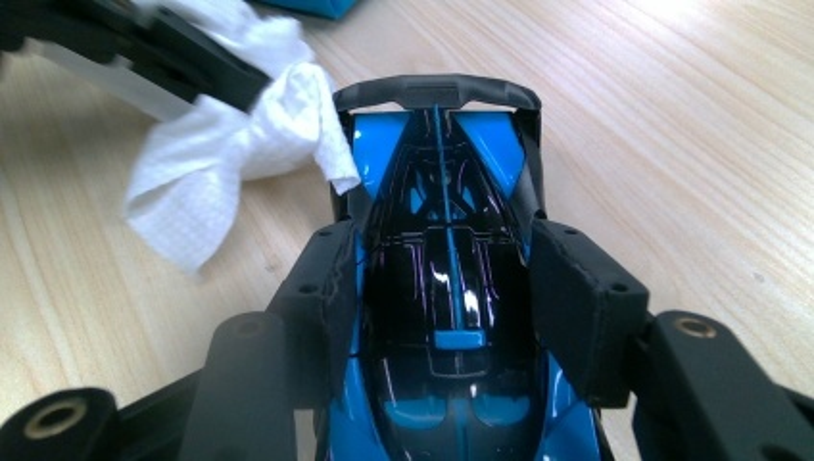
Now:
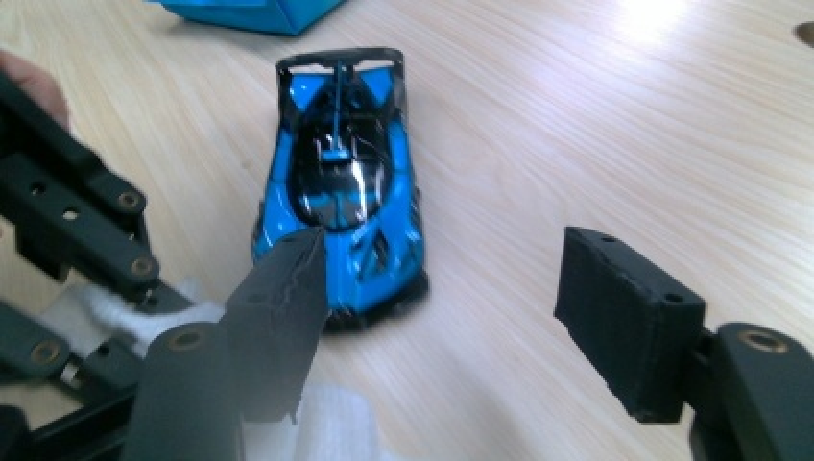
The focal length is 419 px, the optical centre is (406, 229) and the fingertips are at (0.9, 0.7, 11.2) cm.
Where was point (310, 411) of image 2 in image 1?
out of view
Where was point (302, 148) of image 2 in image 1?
[388, 297]
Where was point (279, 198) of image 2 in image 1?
[346, 398]
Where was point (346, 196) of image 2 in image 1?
[475, 415]
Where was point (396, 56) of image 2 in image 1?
[525, 99]
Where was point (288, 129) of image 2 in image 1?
[358, 240]
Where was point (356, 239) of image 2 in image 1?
out of view
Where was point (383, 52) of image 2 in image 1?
[502, 90]
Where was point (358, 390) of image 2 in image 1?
out of view
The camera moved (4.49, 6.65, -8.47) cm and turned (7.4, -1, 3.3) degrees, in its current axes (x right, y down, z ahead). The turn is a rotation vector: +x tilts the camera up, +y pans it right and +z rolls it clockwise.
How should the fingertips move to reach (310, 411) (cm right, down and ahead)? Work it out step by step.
Match in image 1: out of view, so can't triangulate
Depth ~ 14.1 cm
Right of the camera = (x - centre x) * depth / focal length = (310 - 406) * 14.1 / 419 = -3.2 cm
Down from the camera = (y - centre y) * depth / focal length = (411 - 229) * 14.1 / 419 = 6.1 cm
From the fingertips = (right, down, depth) - fingertips = (-3.2, 6.1, 14.1) - (0.9, 0.7, 11.2) = (-4.1, 5.4, 2.9) cm
Would the fingertips close on that exact spot? no
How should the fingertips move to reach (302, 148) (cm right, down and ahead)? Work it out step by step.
Match in image 1: (388, 297)
Lens distortion: small
With the camera's turn undone = (388, 297) rotated by (-7.4, 1, -3.3) degrees = (401, 355)
Parallax in y = 355 - 148 = 207 px
Pixels from centre = 355 - 229 = 126 px
Depth = (focal length * move down - pixels from centre * move ahead) / parallax = (419 * 6.65 - 126 * (-8.47)) / 207 = (2786.35 - (-1067.22)) / 207 = 3853.57 / 207 = 18.6 cm
Right of the camera = (x - centre x) * depth / focal length = (302 - 406) * 18.6 / 419 = -4.6 cm
Down from the camera = (y - centre y) * depth / focal length = (148 - 229) * 18.6 / 419 = -3.6 cm
From the fingertips = (right, down, depth) - fingertips = (-4.6, -3.6, 18.6) - (0.9, 0.7, 11.2) = (-5.5, -4.3, 7.4) cm
Would the fingertips close on that exact spot? no
